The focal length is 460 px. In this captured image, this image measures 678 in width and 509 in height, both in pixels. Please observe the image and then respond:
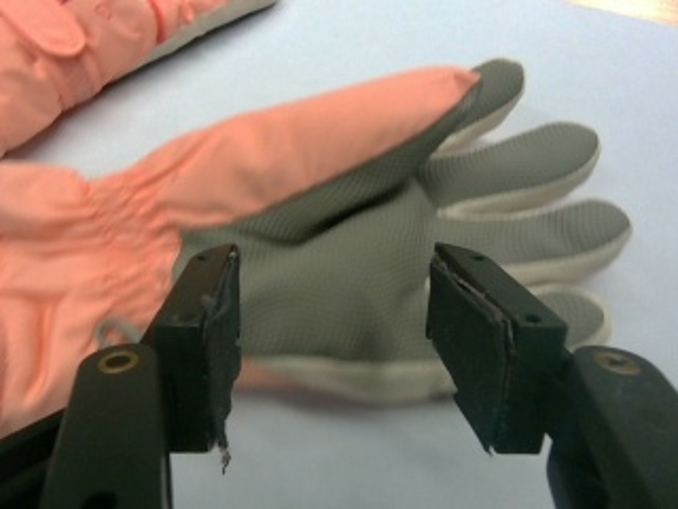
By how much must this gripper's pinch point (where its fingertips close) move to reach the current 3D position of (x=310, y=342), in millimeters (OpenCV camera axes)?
(-6, 18, 14)

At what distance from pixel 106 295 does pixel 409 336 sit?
0.280ft

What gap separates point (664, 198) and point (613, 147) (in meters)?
0.029

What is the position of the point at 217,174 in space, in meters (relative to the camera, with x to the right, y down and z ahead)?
(-0.036, -0.023, 0.133)

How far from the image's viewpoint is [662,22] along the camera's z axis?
0.799 ft

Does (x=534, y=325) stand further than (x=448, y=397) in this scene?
No

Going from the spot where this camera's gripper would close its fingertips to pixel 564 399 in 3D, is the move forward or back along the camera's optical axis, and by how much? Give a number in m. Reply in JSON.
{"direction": "back", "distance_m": 0.042}

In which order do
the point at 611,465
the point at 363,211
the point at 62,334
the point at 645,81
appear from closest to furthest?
the point at 611,465, the point at 62,334, the point at 363,211, the point at 645,81

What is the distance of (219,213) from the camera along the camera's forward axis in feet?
0.433

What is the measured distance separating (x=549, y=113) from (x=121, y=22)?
0.655 ft

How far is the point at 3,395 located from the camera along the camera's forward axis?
0.110m

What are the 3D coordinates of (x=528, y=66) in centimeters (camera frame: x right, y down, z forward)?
(9.1, -9.1, 23.2)

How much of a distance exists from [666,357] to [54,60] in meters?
0.259

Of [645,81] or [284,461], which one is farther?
[645,81]

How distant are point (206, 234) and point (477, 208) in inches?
3.43

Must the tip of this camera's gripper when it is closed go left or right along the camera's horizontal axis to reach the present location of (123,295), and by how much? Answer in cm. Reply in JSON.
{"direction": "left", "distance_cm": 5.8}

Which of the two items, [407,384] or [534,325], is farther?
[407,384]

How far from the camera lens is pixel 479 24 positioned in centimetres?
25.0

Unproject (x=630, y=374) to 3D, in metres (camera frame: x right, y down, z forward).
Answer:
(0.040, 0.016, 0.067)

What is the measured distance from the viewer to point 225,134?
0.444 feet

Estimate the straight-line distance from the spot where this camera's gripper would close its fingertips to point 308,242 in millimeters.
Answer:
26

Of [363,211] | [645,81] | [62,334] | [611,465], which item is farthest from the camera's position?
[645,81]

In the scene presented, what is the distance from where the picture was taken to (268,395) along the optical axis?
15.2cm

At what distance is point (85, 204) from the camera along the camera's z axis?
5.34 inches

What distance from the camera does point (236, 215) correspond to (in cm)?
13.1

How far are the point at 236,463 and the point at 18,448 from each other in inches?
3.71

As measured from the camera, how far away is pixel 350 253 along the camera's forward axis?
132 mm
